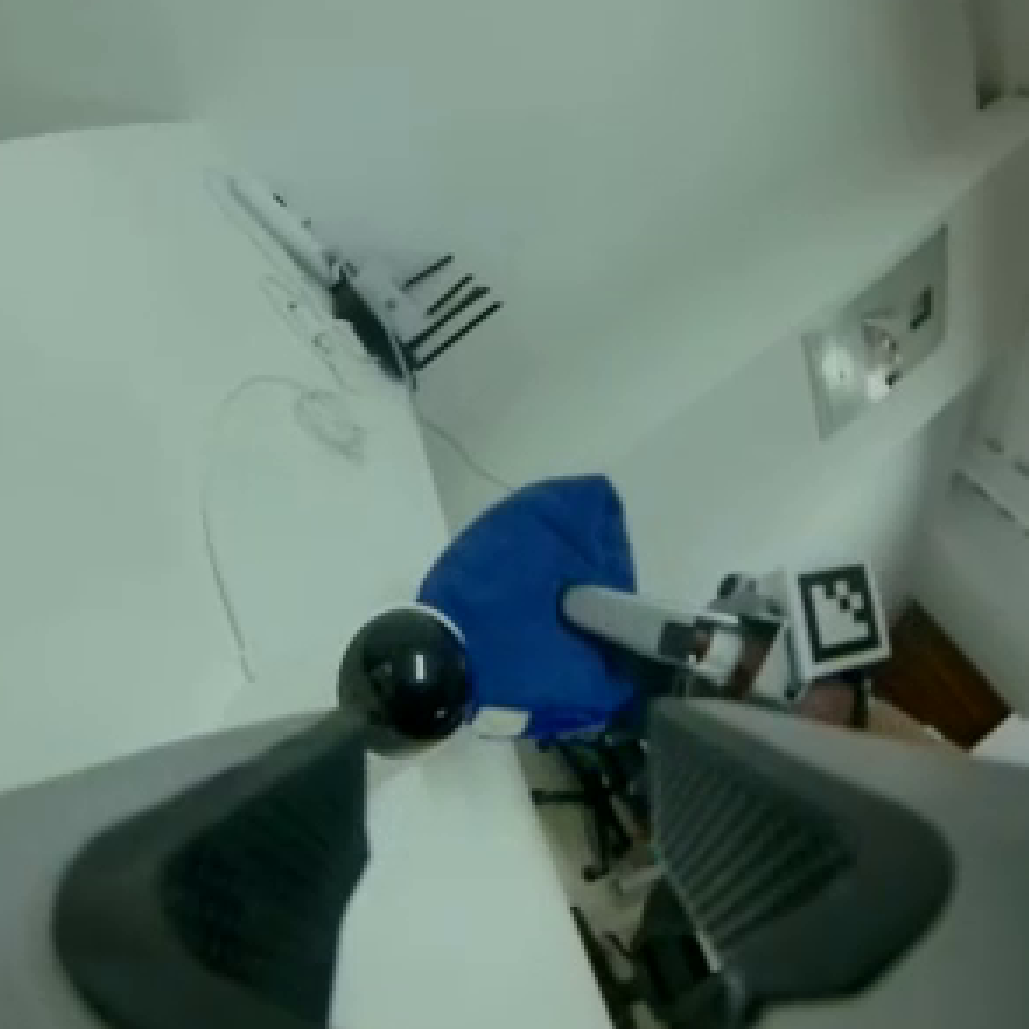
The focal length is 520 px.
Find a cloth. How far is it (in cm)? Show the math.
Pixel: (530, 603)
Edge pixels: (511, 494), (557, 738)
Span in the image = √((557 - 511)² + (738 - 494)²) = 248 px
Real span ≈ 13.8 cm
Distance from the camera = focal length · real span / span in the image = 520 · 13.8 / 248 = 28.9 cm
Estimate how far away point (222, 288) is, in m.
0.51
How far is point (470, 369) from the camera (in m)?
1.21
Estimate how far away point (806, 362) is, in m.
1.20
